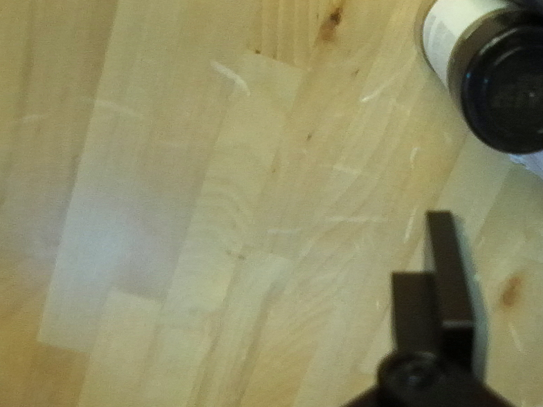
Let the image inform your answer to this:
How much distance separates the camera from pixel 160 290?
38.7 centimetres

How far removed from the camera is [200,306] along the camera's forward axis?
390 millimetres

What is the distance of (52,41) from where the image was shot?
337 mm

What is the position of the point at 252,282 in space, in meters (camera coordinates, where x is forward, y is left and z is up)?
(0.384, 0.009, -0.041)

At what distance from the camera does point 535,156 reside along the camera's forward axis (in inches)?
10.88

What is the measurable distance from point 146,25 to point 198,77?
0.03m

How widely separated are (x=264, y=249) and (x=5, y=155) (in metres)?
0.13

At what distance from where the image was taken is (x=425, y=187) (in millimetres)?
358

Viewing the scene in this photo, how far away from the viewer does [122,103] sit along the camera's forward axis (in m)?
0.35

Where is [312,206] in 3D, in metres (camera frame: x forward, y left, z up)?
(0.365, -0.021, -0.002)

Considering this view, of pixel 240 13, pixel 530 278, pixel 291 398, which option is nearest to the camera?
pixel 240 13

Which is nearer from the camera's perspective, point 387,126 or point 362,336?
point 387,126

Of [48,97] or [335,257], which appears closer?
[48,97]

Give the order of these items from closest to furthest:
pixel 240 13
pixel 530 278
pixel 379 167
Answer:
pixel 240 13
pixel 379 167
pixel 530 278

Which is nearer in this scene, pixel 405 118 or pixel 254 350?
pixel 405 118

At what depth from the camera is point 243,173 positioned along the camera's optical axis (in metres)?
0.36

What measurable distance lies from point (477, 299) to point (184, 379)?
0.30 meters

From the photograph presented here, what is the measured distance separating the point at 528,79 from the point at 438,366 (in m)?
0.14

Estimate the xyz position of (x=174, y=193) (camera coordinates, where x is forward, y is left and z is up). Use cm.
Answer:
(36.4, 4.6, 0.5)

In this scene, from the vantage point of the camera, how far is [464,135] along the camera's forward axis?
347 millimetres

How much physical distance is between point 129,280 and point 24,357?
7.5 cm

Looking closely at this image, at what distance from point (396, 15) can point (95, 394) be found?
26.0 cm

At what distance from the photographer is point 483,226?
1.203 feet
